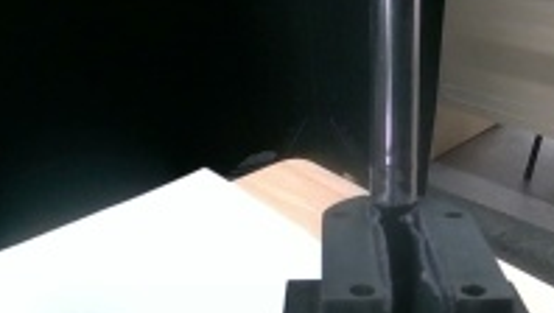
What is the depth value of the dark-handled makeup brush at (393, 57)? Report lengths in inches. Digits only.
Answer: 3.1
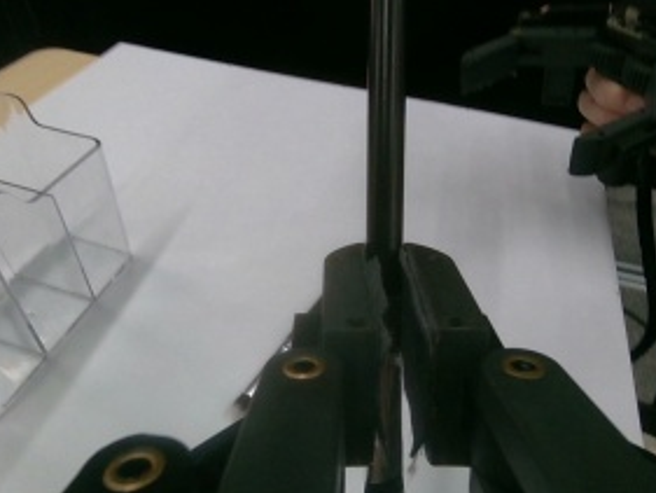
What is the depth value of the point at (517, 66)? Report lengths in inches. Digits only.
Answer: 12.4
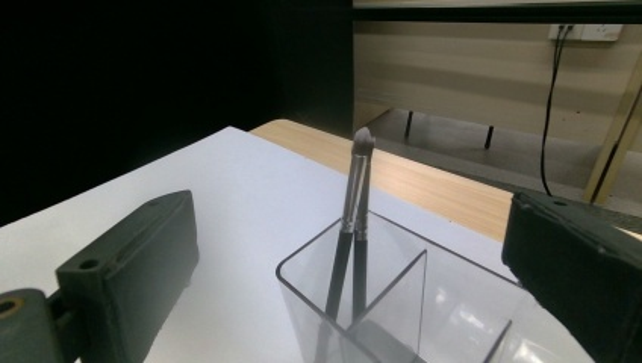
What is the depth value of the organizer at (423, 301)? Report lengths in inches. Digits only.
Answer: 6.6
